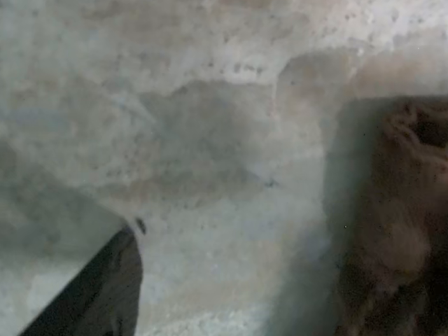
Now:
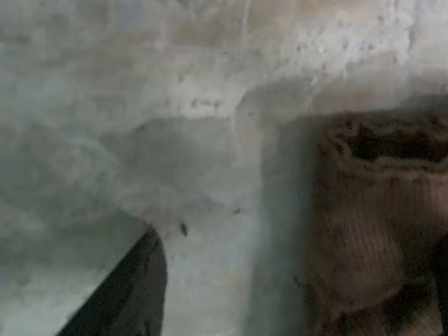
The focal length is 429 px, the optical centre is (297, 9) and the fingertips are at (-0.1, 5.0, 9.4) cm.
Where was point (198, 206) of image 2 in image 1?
[232, 175]
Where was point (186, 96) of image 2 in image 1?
[230, 59]
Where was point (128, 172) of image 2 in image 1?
[165, 134]
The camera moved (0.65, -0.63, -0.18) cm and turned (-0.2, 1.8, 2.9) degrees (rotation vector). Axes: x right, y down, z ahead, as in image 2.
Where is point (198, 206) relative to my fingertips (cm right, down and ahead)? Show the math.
Same point in image 1: (232, 175)
Lens distortion: small
Corrected for the turn = (232, 175) rotated by (0.2, -1.8, -2.9) degrees = (227, 178)
Shift in x = 227 - 198 = 29 px
Pixels from centre = 227 - 297 = -70 px
Depth = (focal length · move right - pixels from centre · move ahead) / shift = (429 · 0.65 - (-70) · (-0.18)) / 29 = (278.85 - 12.6) / 29 = 266.25 / 29 = 9.2 cm
Right of the camera ≈ -2.1 cm
Down from the camera ≈ 4.0 cm
Offset = (right, down, depth) - fingertips = (-2.1, 4.0, 9.2) - (-0.1, 5.0, 9.4) = (-2.0, -1.0, -0.2) cm
Would the fingertips close on that exact spot? maybe
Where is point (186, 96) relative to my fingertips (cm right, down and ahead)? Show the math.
Same point in image 1: (230, 59)
Lens distortion: small, but non-square pixels can throw off triangulation
Estimated depth ≈ 8.1 cm
Right of the camera = (x - centre x) · depth / focal length = (186 - 297) · 8.1 / 429 = -2.1 cm
Down from the camera = (y - centre y) · depth / focal length = (96 - 9) · 8.1 / 429 = 1.6 cm
Offset = (right, down, depth) - fingertips = (-2.1, 1.6, 8.1) - (-0.1, 5.0, 9.4) = (-2.0, -3.4, -1.3) cm
Would the fingertips close on that exact spot? no
